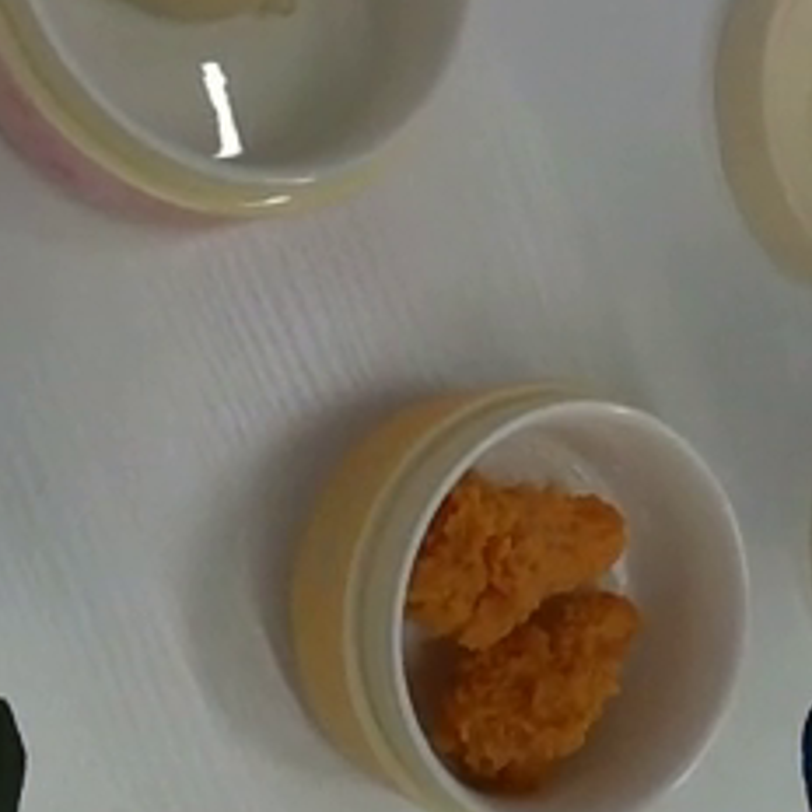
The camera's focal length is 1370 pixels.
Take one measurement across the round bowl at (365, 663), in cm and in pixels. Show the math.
Actual size: about 12.0 cm
Edge pixels: (292, 593), (742, 623)
Size in pixels = sqrt((742 - 292)^2 + (623 - 593)^2) = 451 px
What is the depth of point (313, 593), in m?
0.340
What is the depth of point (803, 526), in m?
0.443
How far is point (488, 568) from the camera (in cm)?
33.1
